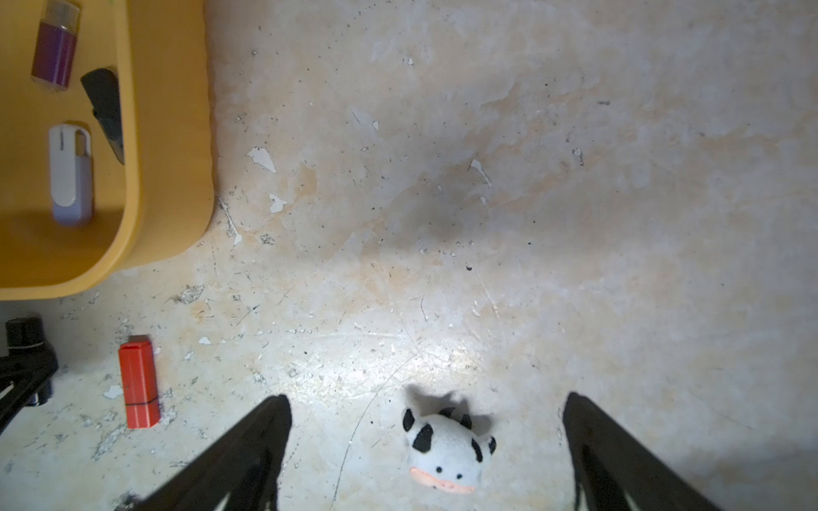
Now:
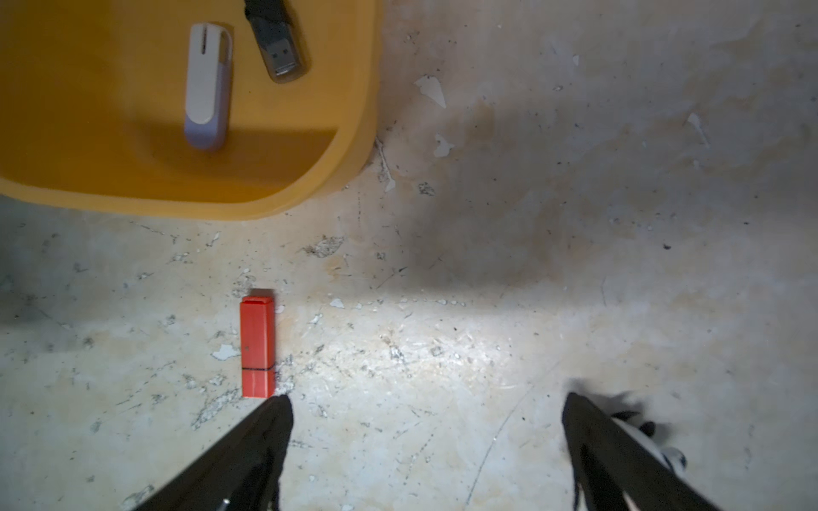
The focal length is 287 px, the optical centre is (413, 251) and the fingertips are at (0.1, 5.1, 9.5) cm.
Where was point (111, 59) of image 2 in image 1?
out of view
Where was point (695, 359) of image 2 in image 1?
[506, 358]
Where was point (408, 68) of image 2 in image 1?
[241, 143]
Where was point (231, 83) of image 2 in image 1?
[93, 170]
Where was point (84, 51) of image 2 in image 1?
out of view
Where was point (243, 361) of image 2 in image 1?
[126, 398]
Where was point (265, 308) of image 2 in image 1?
[141, 352]
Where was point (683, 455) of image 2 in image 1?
[494, 439]
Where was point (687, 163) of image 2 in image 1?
[476, 200]
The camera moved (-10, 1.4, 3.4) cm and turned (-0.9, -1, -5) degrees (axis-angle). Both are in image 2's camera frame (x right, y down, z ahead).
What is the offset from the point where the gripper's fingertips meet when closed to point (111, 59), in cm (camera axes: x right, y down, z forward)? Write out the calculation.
In image 1: out of view, so can't triangulate
Depth by eye: about 15.0 cm
Right of the camera: about -15.9 cm
Down from the camera: about -9.4 cm
Offset = (right, down, depth) - fingertips = (-15.9, -9.4, 15.0) - (0.1, 5.1, 9.5) = (-16.0, -14.5, 5.5) cm
Is that point where the fingertips would close? no
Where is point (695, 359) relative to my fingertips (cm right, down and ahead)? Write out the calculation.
In image 1: (506, 358)
Lens distortion: small
Without the rotation = (506, 358) rotated by (0.9, 1, 5) degrees = (501, 361)
Disparity in x = 501 - 695 = -194 px
Pixels from centre = 501 - 413 = 88 px
Depth = (focal length * move right - pixels from centre * move ahead) / disparity = (287 * (-10) - 88 * 3.4) / (-194) = (-2870 - 299.2) / (-194) = -3169.2 / (-194) = 16.3 cm
Right of the camera: about 16.1 cm
Down from the camera: about 5.8 cm
Offset = (right, down, depth) - fingertips = (16.1, 5.8, 16.3) - (0.1, 5.1, 9.5) = (16.0, 0.7, 6.8) cm
Is that point where the fingertips would close? no
